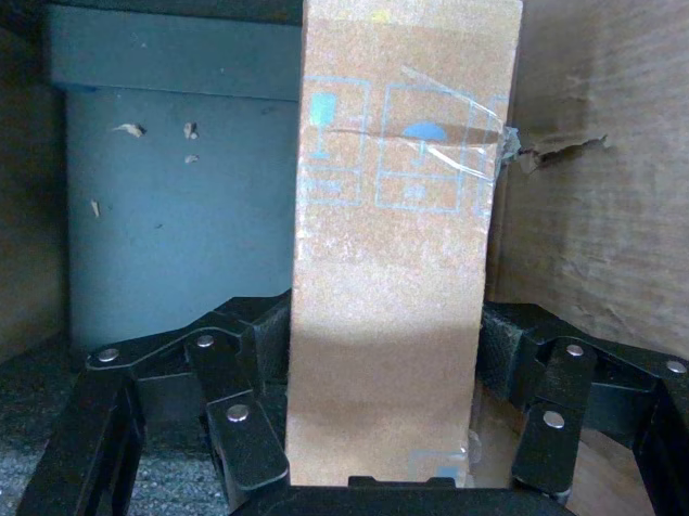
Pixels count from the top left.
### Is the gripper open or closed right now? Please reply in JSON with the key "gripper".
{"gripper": "partly open, with its fingers either side of a box"}

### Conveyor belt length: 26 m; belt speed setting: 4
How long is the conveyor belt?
26 m

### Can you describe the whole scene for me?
Two black jointed gripper fingers sit on either side of a narrow brown cardboard box printed with pale blue symbols. To the left is a flat blue-grey box-like object with a few small pale scraps on it, and to the right is a torn brown cardboard wall. A speckled dark grey surface shows at the lower left.

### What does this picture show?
A long brown cardboard box with faint blue printed symbols sits between two black gripper fingers, with a blue-grey box-like object behind it.

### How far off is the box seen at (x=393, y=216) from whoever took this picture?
4.9 inches

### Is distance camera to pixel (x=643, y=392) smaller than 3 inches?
no

